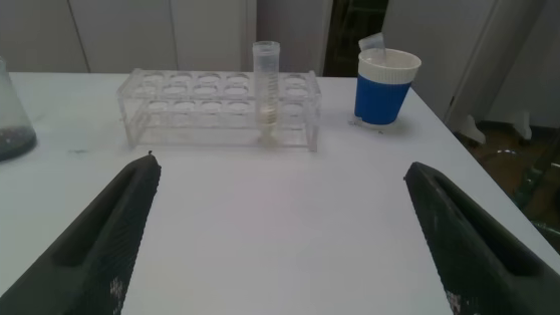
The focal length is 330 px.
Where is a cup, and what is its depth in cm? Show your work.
Position in the image: (385, 73)
Edge pixels: (384, 125), (391, 50)
Size in pixels = sqrt((391 - 384)^2 + (125 - 50)^2) = 75 px
Actual size ≈ 10.0 cm
Distance = focal length * actual size / size in pixels = 330 * 10.0 / 75 = 44.0 cm
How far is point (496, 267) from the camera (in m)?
0.077
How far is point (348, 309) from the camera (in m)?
0.250
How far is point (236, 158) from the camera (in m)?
0.400
